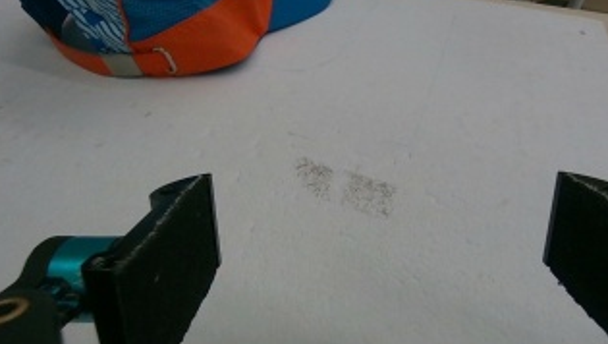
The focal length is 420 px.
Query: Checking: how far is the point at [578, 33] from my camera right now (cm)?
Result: 32.9cm, roughly.
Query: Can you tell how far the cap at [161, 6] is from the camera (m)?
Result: 0.249m.
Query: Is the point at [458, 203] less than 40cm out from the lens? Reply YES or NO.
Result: YES
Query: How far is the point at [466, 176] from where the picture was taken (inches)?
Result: 7.9in, roughly.
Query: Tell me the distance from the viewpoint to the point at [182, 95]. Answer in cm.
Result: Somewhere near 26.2cm.
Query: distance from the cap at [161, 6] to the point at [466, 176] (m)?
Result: Estimated: 0.194m.
